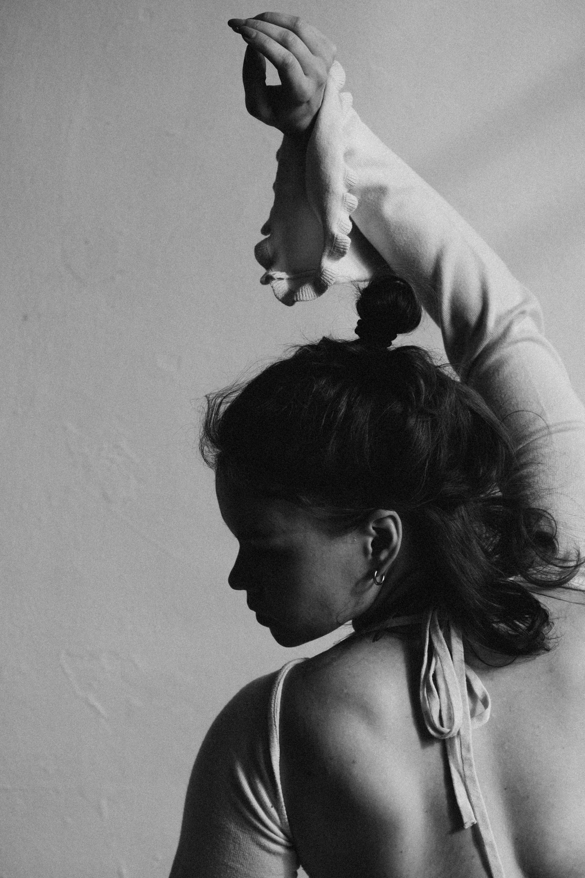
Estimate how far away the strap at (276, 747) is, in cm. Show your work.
Opposite edges: (299, 658), (287, 836)
Physical span ≈ 14.9 cm
Apparent span = √((299 − 287)² + (836 − 658)²) = 178 px
Focal length ≈ 4460 px
Depth = focal length × physical span / apparent span = 4460 × 14.9 / 178 = 373.3 cm
